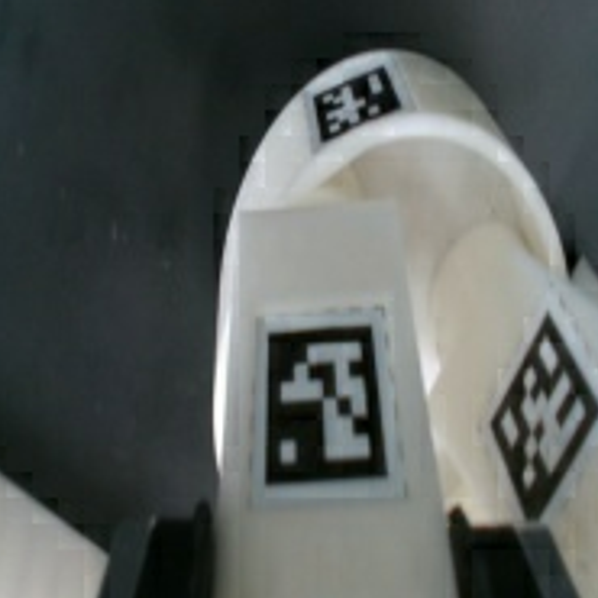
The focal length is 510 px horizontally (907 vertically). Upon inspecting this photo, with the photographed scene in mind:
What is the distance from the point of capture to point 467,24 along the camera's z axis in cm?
14.2

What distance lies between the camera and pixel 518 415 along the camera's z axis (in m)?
0.111

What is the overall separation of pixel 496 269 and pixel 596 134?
54 millimetres

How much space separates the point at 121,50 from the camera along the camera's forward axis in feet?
0.442

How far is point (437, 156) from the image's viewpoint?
144 mm

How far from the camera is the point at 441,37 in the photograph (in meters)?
0.143

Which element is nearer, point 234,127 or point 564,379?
point 564,379

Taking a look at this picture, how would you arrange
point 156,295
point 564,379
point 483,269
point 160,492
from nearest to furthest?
1. point 564,379
2. point 483,269
3. point 156,295
4. point 160,492

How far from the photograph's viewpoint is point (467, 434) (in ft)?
0.408

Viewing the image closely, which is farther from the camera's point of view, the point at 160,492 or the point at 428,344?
the point at 160,492

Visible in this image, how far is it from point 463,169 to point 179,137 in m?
0.080

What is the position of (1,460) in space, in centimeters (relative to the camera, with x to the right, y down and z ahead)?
(-9.8, 3.0, 16.9)

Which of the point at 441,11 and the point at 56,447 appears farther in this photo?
the point at 56,447

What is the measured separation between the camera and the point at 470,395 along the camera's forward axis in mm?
126

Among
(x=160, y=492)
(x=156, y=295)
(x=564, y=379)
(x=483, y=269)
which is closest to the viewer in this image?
(x=564, y=379)

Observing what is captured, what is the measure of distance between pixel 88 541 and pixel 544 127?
171mm

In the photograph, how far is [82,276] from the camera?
15.3 centimetres

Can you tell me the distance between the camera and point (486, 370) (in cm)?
12.3

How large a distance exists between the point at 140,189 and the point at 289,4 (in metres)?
0.052

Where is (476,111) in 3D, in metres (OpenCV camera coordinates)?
(0.047, -0.028, 0.135)

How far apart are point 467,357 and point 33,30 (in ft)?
0.396

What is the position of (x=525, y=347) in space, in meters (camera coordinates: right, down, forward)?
(0.050, 0.006, 0.113)

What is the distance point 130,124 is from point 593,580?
0.402ft
